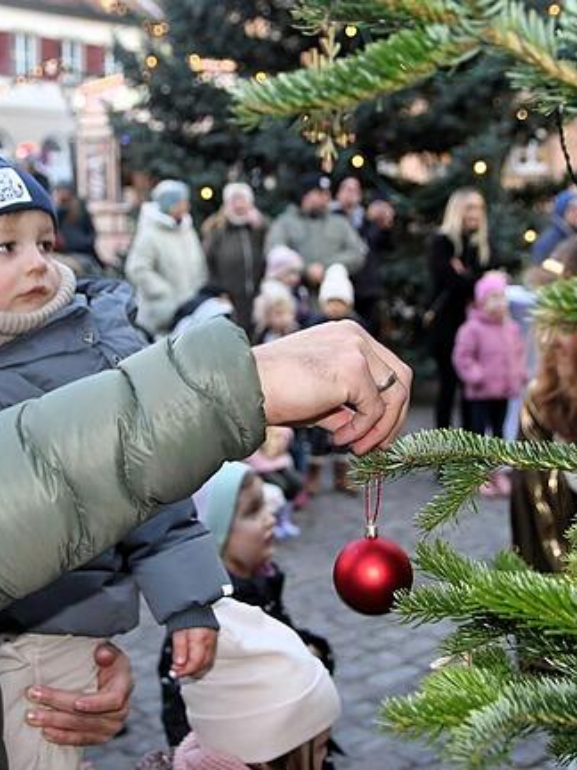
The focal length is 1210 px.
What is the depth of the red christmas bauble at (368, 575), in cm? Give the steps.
Opposite edges: (332, 575), (413, 575)
Real size ≈ 13.5 cm
Size in pixels = 413 − 332 = 81 px
Distance = focal length × real size ÷ size in pixels = 1210 × 13.5 ÷ 81 = 201.7 cm
